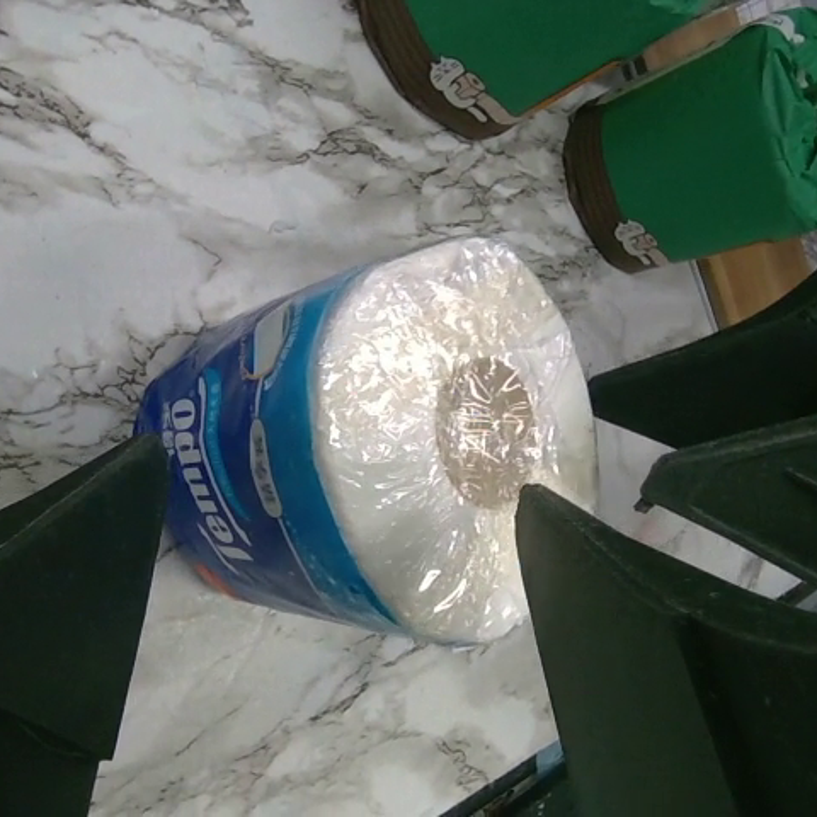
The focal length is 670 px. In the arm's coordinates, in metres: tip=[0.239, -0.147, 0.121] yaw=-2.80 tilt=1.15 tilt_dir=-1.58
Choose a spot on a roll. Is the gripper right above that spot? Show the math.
Roll: pixel (354, 433)
Where the gripper would land: (333, 500)
Error right in the picture ≈ 0.000 m
Error up in the picture ≈ 0.014 m
Picture right, in the arm's axes = (cos(yaw), sin(yaw)) = (cos(-2.80), sin(-2.80)) = (-0.942, -0.335)
Picture up, in the arm's axes = (-sin(yaw), cos(yaw)) = (0.335, -0.942)
Move = error right * picture right + error up * picture up = 0.000 * (-0.942, -0.335) + 0.014 * (0.335, -0.942) = (0.005, -0.013) m
New position = tip + move = (0.239, -0.147) + (0.005, -0.013) = (0.244, -0.160) m
Distance to move = sqrt(0.005^2 + (-0.013)^2) = 0.014 m
Lined up (within 0.02 m)? 0.014 < 0.02, so yes
